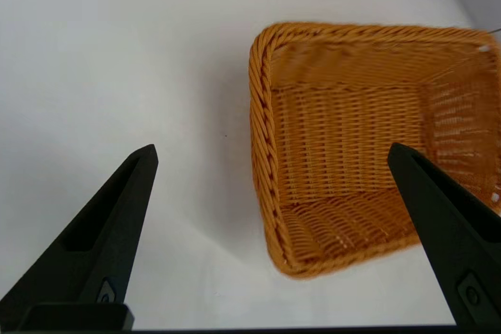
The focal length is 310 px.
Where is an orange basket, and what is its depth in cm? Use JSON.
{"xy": [361, 87], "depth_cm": 33.9}
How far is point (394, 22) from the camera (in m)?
0.371
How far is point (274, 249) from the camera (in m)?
0.224
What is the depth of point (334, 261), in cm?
24.5
